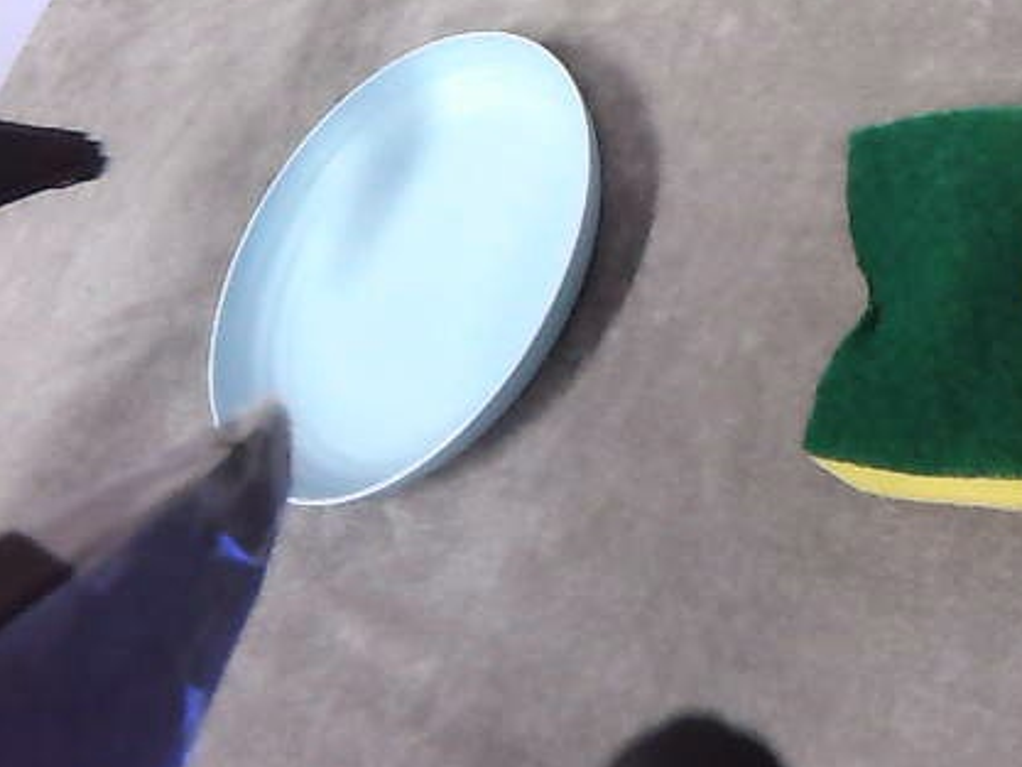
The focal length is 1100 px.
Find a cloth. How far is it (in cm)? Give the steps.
Position in the image: (952, 300)
Edge pixels: (929, 500), (978, 109)
Size in the image = √((978 - 929)² + (500 - 109)²) = 394 px
Actual size ≈ 10.3 cm
Depth = focal length × actual size / size in the image = 1100 × 10.3 / 394 = 28.8 cm
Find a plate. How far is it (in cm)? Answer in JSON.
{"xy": [417, 263], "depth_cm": 45.6}
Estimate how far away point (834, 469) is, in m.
0.29
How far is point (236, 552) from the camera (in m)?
0.10
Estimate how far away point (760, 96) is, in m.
0.40
